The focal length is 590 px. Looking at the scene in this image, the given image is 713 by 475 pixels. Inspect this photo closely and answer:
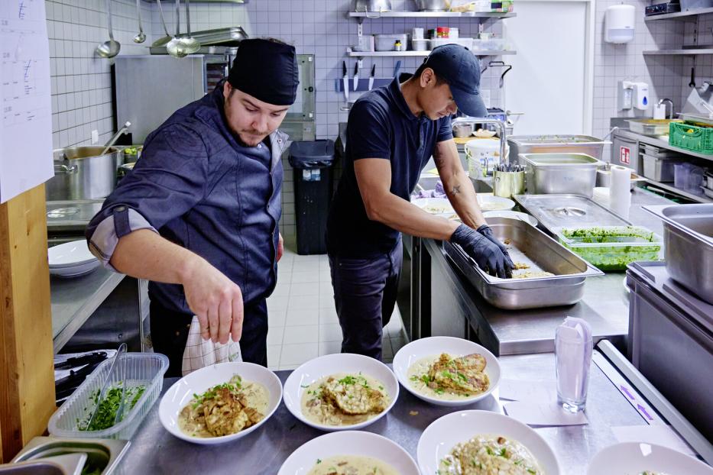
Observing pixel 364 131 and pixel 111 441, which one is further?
pixel 364 131

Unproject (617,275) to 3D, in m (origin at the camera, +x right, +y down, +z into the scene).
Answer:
(0.93, 0.14, 2.12)

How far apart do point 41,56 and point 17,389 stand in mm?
647

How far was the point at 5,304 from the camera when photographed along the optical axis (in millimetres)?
1141

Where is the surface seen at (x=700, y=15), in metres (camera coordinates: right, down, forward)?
(3.48, -2.25, 6.02)

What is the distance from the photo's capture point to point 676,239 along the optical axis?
140cm

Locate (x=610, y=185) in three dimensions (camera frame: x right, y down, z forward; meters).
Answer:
(1.19, -0.24, 2.77)

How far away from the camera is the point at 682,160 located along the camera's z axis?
5.53 m

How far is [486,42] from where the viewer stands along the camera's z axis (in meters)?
5.50

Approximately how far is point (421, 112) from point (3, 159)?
164cm

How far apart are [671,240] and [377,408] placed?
2.66ft

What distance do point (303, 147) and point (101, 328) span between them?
3289 mm

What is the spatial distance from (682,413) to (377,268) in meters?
1.39

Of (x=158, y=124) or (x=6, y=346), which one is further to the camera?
(x=158, y=124)

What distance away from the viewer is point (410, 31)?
5633 mm

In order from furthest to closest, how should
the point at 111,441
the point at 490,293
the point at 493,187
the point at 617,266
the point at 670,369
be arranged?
1. the point at 493,187
2. the point at 617,266
3. the point at 490,293
4. the point at 670,369
5. the point at 111,441

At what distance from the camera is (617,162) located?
21.0 ft

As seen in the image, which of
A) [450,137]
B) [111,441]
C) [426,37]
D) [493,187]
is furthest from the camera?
[426,37]

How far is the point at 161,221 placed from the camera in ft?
4.62

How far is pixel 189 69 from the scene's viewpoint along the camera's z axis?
462 cm

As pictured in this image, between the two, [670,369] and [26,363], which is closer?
[26,363]

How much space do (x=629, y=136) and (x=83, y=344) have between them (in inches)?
214

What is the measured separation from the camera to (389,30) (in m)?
5.75
